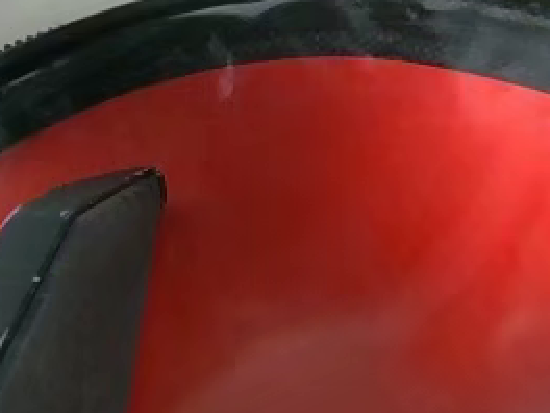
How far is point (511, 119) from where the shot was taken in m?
0.11

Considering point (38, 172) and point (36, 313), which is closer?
point (36, 313)

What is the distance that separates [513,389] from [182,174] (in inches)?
2.03

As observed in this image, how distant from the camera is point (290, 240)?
0.11m

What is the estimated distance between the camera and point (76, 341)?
79mm

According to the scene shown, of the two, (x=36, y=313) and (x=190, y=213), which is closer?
(x=36, y=313)

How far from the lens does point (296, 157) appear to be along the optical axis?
114 mm

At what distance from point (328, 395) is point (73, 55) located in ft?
0.20

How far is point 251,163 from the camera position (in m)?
0.12

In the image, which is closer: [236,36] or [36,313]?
[36,313]

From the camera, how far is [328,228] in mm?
109

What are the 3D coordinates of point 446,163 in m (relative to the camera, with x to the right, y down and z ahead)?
(0.024, -0.006, 0.111)

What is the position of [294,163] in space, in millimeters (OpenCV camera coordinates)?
(3, -6, 114)

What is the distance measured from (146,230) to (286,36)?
3.6 centimetres

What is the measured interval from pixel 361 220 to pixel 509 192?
0.02 meters

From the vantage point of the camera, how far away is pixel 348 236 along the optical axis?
0.355 feet

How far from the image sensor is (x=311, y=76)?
4.68 inches

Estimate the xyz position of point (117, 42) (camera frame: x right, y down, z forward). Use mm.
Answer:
(-22, -24, 120)

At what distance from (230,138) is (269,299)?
24mm

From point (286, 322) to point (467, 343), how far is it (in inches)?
0.88

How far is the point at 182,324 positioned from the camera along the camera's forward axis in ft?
0.34
